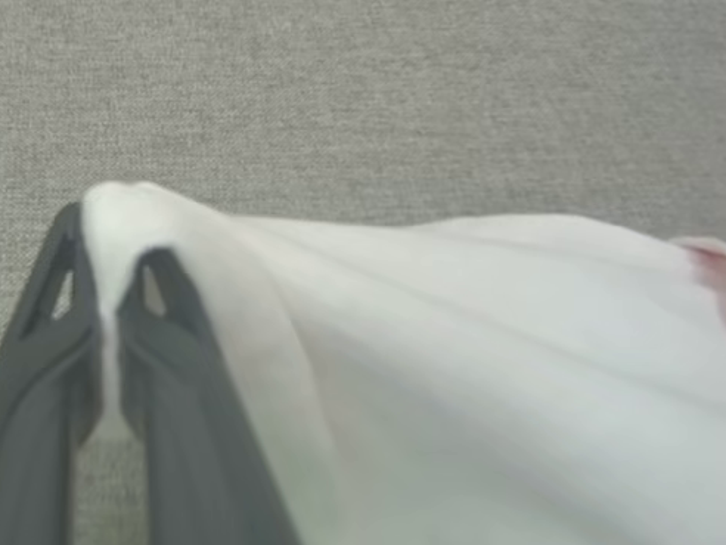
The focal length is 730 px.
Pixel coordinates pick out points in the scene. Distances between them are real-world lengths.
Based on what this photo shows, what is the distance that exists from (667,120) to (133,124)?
0.467ft

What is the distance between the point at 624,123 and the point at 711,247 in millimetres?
39

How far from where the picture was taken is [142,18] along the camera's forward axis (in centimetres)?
19.9

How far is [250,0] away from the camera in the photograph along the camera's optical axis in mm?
211

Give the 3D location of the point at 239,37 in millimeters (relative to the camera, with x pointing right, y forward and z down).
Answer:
(-33, 202, -67)

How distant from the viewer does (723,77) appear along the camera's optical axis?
231 mm

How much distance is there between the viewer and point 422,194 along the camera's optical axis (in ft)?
0.62

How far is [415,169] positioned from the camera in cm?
19.2

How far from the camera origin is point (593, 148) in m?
0.21

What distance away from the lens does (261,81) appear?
0.20 meters

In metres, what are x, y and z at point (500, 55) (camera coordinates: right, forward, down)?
(0.039, 0.219, -0.062)

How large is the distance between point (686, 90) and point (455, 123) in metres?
0.07

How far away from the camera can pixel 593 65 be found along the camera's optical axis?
8.82 inches

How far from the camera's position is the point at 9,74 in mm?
177

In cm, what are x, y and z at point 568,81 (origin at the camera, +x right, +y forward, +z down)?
(5.6, 21.8, -5.3)

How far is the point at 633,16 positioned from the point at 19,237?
19.2 centimetres

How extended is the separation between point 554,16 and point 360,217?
100 mm
